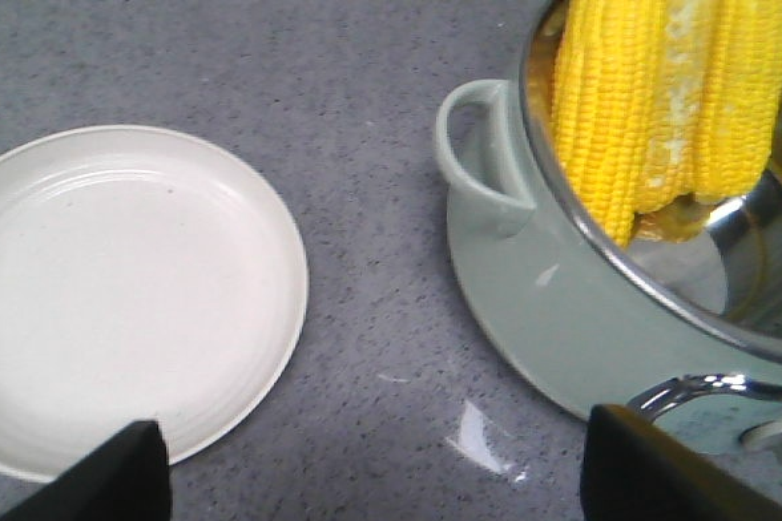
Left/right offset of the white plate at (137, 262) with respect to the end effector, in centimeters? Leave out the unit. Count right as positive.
-12.8

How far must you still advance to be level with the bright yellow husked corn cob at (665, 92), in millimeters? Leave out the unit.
238

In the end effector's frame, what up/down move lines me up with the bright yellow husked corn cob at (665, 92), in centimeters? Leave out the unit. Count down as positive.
-4.3

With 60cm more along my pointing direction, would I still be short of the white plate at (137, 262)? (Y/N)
N

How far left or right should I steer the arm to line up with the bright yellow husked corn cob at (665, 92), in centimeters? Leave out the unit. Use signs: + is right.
+14.6

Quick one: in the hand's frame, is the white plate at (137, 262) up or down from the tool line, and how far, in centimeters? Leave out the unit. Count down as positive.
+4.8

